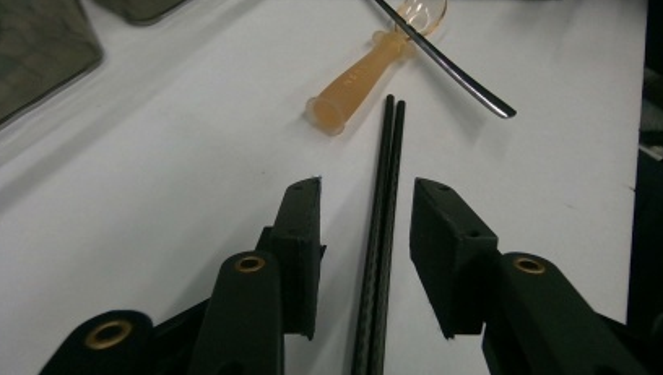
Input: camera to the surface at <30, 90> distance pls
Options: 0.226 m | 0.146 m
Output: 0.146 m
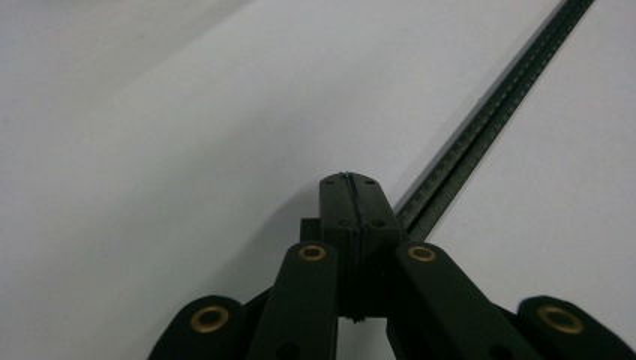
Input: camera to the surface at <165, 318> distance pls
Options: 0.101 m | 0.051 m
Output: 0.101 m
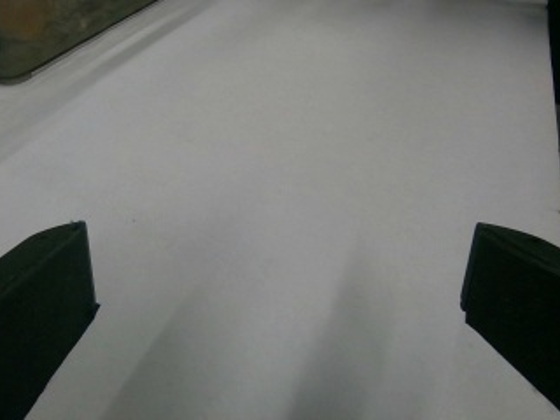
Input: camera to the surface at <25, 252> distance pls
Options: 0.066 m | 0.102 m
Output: 0.066 m
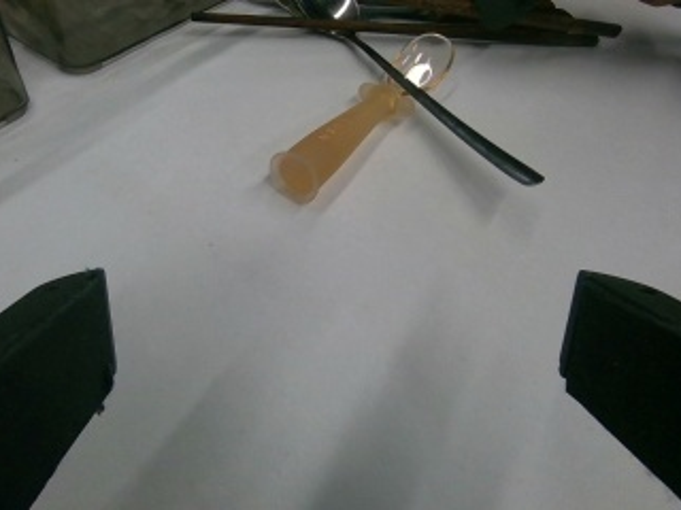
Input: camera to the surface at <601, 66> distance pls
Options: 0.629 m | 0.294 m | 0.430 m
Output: 0.294 m
